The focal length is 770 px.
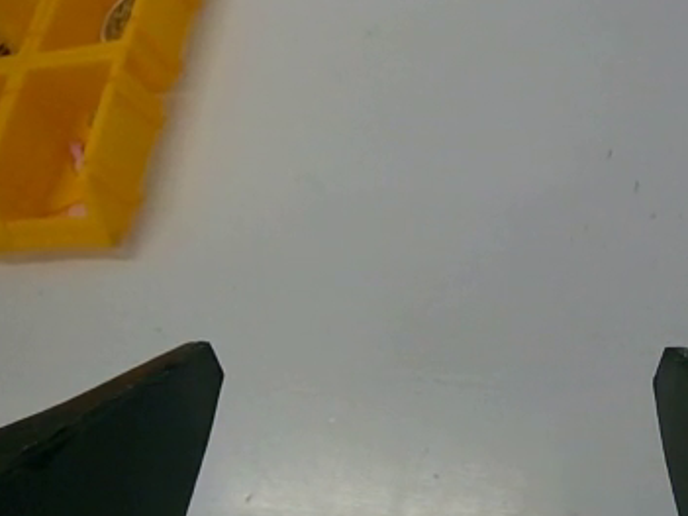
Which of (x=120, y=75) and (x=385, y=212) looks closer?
(x=385, y=212)

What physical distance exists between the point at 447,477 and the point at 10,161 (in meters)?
0.506

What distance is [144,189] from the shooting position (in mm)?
771

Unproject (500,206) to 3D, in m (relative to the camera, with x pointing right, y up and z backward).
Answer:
(0.127, 0.041, -0.611)

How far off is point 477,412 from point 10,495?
484 millimetres

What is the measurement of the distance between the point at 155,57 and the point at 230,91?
0.078 metres

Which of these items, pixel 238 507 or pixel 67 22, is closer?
pixel 238 507

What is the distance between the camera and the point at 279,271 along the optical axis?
0.669 meters

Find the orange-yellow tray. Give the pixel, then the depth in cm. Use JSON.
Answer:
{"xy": [14, 232], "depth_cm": 74.9}

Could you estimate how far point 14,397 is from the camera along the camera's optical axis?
71.9 centimetres

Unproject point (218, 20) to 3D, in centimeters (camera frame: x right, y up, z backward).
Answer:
(-13.0, 25.0, -83.9)

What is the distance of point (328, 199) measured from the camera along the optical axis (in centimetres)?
68.2

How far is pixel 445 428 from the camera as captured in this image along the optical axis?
551 mm

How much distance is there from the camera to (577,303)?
21.73 inches

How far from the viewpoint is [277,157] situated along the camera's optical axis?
72.6 cm

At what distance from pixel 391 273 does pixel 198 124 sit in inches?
10.91

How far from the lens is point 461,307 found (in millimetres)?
588

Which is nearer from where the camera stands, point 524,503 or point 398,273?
point 524,503
